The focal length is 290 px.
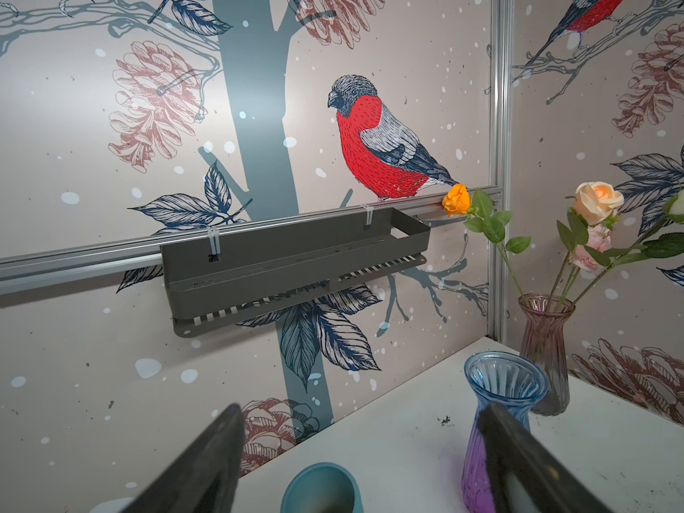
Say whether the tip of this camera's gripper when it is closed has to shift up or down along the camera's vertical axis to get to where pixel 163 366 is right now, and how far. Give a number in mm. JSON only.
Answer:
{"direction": "down", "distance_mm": 114}

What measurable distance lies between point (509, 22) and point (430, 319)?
2.404 feet

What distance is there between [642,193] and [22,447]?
3.531ft

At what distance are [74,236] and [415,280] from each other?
636 millimetres

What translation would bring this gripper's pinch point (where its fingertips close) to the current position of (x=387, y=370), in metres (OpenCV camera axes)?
(0.109, 0.214, 0.622)

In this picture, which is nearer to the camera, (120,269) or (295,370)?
(120,269)

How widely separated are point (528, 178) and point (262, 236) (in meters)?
0.682

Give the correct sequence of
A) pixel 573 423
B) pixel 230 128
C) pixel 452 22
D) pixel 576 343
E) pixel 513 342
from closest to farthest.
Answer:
pixel 230 128
pixel 573 423
pixel 452 22
pixel 576 343
pixel 513 342

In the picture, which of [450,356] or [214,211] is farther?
[450,356]

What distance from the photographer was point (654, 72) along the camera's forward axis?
0.476 meters

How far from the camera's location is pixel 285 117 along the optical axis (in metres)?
0.521

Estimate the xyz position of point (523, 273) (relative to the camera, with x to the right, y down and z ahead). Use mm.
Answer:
(517, 44, 786)

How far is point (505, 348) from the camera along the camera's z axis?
79.4 centimetres

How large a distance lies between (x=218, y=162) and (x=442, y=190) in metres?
0.518

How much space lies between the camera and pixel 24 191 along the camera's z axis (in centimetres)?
38.0

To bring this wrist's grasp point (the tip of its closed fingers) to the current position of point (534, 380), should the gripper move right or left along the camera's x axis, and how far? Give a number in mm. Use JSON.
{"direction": "right", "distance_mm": 251}

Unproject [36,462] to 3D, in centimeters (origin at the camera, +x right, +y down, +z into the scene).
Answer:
(-41.1, 26.0, 42.5)

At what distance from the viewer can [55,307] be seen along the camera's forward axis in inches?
16.19

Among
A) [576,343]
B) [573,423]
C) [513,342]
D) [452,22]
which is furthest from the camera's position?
[513,342]

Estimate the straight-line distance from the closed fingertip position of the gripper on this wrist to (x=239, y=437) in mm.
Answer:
39

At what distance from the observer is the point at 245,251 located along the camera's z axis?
1.528 feet

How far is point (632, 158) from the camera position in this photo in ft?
1.730

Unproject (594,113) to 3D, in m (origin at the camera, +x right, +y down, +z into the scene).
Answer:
(0.535, -0.281, 0.567)

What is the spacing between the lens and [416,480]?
49.1 centimetres

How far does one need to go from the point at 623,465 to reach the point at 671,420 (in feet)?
0.804

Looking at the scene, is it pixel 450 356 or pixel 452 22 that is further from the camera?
pixel 450 356

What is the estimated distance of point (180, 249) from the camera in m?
0.421
